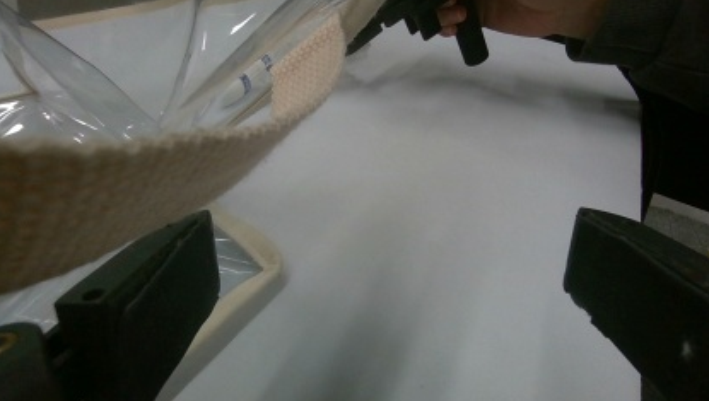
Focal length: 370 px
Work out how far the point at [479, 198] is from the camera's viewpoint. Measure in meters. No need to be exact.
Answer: 0.23 m
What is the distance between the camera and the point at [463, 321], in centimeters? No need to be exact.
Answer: 16 cm
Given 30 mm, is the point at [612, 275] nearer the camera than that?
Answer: no
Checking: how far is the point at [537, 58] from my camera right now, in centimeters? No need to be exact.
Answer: 45 cm
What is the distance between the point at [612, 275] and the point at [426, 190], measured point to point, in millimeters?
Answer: 161 mm
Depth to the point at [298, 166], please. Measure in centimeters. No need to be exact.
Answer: 23 cm
